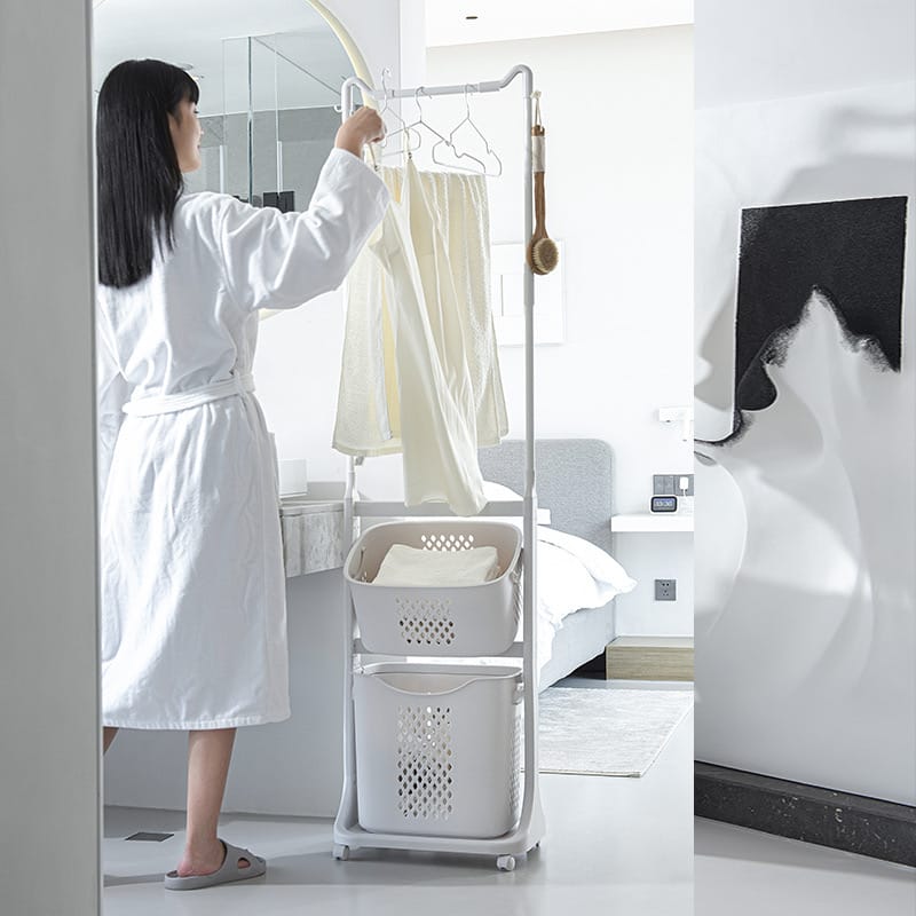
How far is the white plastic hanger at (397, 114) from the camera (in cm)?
282.0
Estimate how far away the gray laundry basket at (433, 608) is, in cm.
247.1
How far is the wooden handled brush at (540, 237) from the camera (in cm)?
247.3
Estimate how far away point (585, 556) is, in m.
4.395
